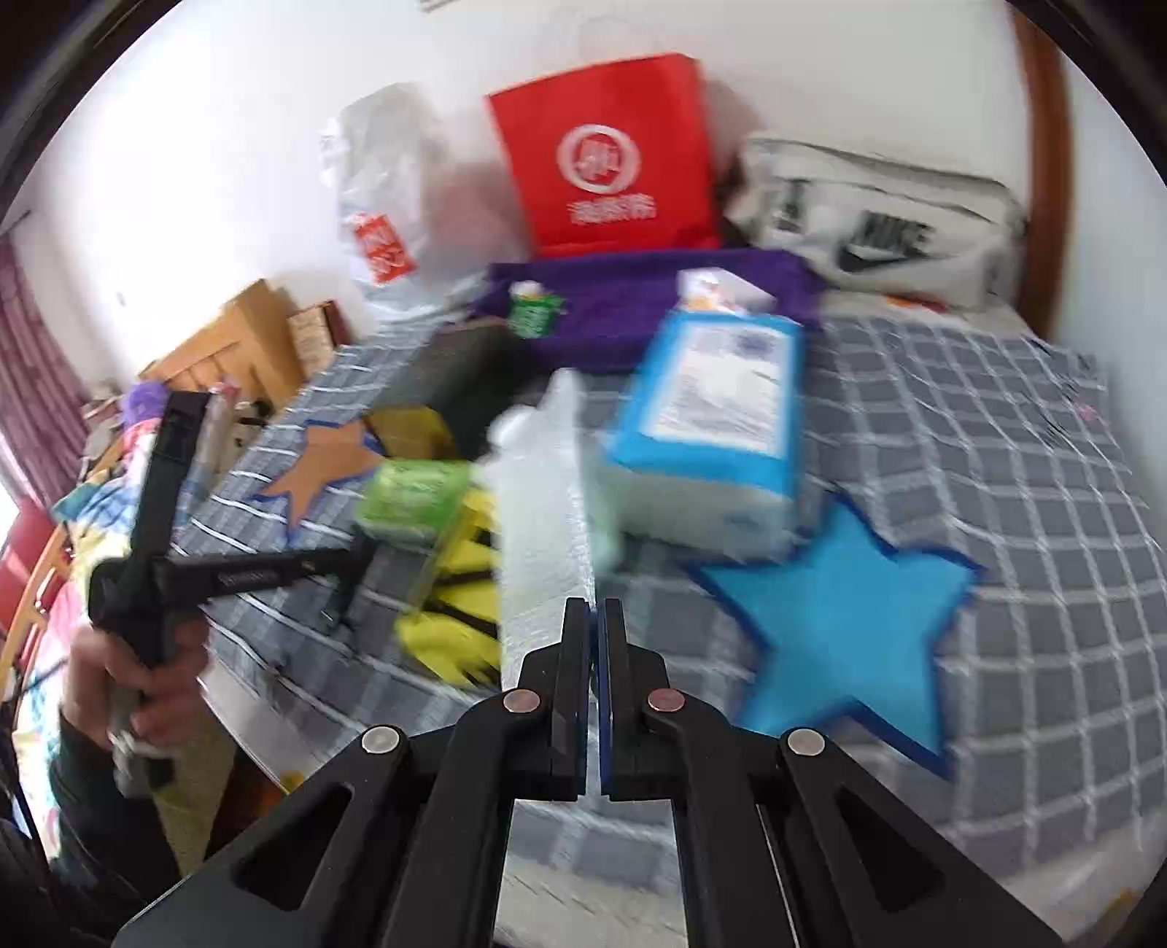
Operator: Picture a shutter sliding up over the image from the bottom. Which gets covered first: the blue tissue pack or the grey Nike pouch? Answer in JSON.
Robot: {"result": "the blue tissue pack"}
Operator: Is it true that the grey Nike pouch is closer to the camera than the blue tissue pack? Answer in JSON.
Robot: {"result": "no"}
Operator: Is the claim 'the grey Nike pouch is not on the left side of the photo' correct? Answer in JSON.
Robot: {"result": "yes"}
Operator: Viewing this photo on a small screen that starts at the top and scrolls down, which of the grey Nike pouch or the blue tissue pack comes into view first? Answer in JSON.
Robot: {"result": "the grey Nike pouch"}
Operator: Which vertical rule-of-thirds line is the grey Nike pouch farther from: right or left? Answer in JSON.
Robot: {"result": "left"}
